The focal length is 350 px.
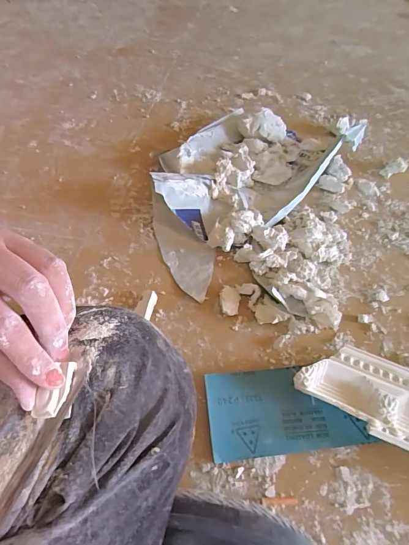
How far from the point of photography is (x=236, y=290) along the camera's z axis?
53.1 cm

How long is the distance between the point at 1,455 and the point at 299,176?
0.63 metres

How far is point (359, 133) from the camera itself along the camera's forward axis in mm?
684

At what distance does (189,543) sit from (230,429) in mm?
149

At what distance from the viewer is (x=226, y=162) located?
2.089 ft

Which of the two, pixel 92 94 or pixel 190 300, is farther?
pixel 92 94

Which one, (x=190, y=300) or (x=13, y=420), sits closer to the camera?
(x=13, y=420)

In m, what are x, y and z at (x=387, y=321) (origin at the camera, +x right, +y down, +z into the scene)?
(0.272, 0.073, 0.519)

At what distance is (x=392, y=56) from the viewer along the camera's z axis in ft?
3.43

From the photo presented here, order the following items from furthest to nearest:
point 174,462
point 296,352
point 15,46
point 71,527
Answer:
point 15,46 → point 296,352 → point 174,462 → point 71,527

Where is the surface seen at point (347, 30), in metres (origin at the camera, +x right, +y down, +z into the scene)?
(0.453, -0.767, 1.106)

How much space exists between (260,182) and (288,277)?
23.5 centimetres

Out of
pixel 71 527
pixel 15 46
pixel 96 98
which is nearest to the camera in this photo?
pixel 71 527

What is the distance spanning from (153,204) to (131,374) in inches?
18.27

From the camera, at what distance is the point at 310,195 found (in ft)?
2.19

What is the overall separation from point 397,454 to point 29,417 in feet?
1.36

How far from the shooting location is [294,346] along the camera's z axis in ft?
1.61

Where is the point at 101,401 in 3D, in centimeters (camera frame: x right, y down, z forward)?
(-6.1, 7.7, 20.8)

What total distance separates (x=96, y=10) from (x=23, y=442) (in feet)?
4.36

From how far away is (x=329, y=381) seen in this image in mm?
442

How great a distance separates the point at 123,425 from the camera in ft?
0.67

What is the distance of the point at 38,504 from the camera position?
196 millimetres

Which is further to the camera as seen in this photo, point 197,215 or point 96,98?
point 96,98
